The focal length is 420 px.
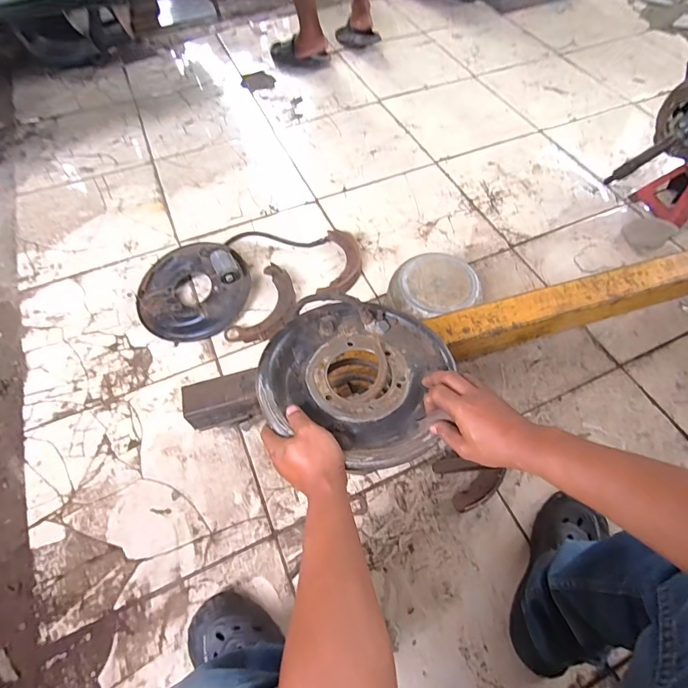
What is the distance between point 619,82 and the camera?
1501mm

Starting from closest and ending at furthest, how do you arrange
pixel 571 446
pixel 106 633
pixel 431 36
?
pixel 571 446 → pixel 106 633 → pixel 431 36

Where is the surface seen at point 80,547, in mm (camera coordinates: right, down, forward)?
(-468, 363, 775)

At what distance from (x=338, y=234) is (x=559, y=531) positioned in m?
0.834

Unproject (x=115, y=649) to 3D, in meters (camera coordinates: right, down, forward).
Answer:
(-0.361, 0.485, 0.687)

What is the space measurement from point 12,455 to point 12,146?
3.621 ft

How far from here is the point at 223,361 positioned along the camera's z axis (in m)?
0.970

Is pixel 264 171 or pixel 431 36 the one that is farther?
pixel 431 36

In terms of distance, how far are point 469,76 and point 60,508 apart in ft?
5.973

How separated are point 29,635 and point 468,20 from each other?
240.7 cm

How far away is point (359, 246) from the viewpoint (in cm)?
113.0

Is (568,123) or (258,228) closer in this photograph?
(258,228)

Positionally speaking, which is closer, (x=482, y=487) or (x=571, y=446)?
(x=571, y=446)

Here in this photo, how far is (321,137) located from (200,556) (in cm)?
126.5

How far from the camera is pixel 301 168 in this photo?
132.5 cm

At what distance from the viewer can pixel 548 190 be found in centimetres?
122.9

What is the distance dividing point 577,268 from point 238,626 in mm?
1068

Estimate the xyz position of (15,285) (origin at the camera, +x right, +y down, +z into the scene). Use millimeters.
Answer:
(-841, -151, 1125)

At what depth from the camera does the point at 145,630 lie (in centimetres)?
69.5

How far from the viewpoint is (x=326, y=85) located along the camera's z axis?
1571 mm

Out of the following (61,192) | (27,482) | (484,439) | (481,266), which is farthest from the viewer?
(61,192)

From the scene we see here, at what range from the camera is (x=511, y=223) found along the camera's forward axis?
1158 millimetres

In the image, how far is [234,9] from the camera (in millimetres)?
1923
